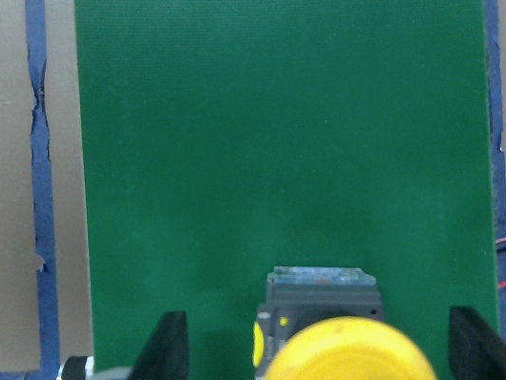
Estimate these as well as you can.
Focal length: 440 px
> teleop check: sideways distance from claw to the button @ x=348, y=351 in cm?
right: 0.7 centimeters
